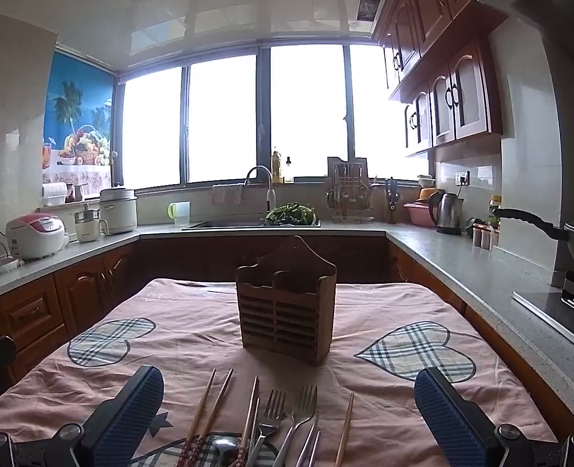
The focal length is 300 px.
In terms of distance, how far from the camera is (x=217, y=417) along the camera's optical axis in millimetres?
302

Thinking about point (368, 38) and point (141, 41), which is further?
point (368, 38)

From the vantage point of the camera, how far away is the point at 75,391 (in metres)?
0.310

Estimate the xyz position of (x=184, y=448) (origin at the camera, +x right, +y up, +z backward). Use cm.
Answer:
(-11.2, -22.3, -24.6)

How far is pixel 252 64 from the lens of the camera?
219.1 cm

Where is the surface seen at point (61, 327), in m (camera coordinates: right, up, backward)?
(-0.981, -0.358, -0.980)

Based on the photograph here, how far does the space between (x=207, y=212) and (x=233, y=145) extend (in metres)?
0.591

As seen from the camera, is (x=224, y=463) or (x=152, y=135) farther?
(x=152, y=135)

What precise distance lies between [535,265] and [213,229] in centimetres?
148.3

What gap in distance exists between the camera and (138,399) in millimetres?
78

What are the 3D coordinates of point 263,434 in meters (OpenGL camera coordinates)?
(-0.026, -0.216, -0.274)

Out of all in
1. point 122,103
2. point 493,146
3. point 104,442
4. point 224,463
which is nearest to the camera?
point 104,442

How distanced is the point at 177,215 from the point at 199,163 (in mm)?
611

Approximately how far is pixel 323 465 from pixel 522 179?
3.229 ft

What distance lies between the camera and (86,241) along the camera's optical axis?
147.3 centimetres

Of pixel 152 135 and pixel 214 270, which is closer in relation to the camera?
pixel 214 270

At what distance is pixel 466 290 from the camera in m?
0.583

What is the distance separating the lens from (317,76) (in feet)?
7.083

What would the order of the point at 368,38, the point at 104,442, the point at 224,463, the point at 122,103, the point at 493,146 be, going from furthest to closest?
1. the point at 122,103
2. the point at 368,38
3. the point at 493,146
4. the point at 224,463
5. the point at 104,442

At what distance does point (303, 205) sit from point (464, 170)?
1.100 meters

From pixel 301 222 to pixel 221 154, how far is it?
3.352ft

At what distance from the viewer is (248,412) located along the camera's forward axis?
1.021ft

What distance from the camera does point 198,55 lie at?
2.167m
